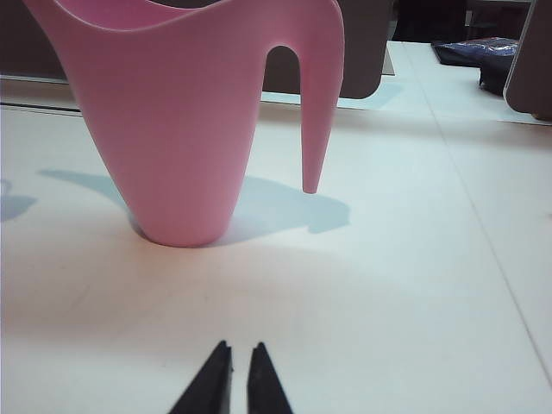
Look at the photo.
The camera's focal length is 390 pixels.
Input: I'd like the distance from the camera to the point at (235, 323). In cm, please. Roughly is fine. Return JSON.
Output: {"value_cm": 28}
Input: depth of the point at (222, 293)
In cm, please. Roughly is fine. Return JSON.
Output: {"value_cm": 31}
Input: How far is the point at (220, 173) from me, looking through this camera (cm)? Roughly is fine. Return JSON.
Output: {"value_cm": 31}
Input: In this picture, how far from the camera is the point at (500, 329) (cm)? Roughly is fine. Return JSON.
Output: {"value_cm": 29}
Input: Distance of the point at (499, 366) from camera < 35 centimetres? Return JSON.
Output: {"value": true}
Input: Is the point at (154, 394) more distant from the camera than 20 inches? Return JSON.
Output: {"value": false}
